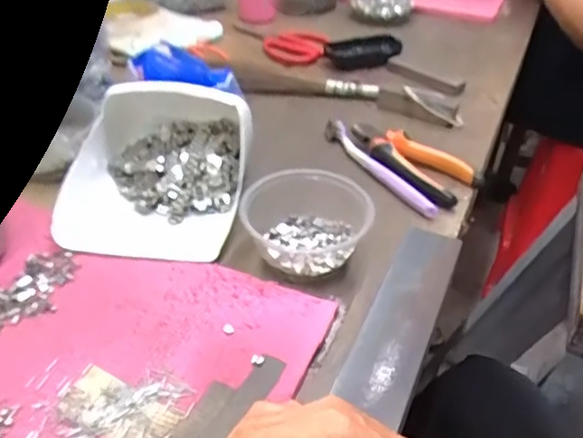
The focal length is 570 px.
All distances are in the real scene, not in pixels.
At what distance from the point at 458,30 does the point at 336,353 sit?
72.9 centimetres

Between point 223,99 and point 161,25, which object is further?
point 161,25

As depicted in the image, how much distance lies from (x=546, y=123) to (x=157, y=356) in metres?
1.102

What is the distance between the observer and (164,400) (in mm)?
367

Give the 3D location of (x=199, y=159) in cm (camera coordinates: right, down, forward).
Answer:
(-8.8, -5.6, 53.7)

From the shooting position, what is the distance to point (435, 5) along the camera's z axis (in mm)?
969

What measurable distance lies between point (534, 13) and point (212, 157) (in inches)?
30.95

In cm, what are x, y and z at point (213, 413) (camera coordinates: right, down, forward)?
(-5.0, 12.3, 36.0)

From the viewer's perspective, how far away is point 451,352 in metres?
1.007

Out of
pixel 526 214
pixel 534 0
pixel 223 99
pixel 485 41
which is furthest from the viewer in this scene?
pixel 526 214

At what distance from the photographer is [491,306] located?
91.0 cm

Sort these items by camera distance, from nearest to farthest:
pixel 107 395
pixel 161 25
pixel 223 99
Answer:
pixel 107 395, pixel 223 99, pixel 161 25

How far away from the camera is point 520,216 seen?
1.370 m

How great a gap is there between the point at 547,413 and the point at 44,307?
48.2cm

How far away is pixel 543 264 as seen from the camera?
809 mm

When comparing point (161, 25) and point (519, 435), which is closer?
point (519, 435)

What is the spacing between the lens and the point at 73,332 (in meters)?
0.408

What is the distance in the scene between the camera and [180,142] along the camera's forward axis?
1.797 ft

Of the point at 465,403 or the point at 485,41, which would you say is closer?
the point at 465,403

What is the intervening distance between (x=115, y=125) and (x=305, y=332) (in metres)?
0.296

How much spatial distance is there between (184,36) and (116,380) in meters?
0.593

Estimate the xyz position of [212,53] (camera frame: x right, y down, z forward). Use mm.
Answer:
(-108, -227, 779)

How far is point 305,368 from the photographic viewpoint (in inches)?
15.39
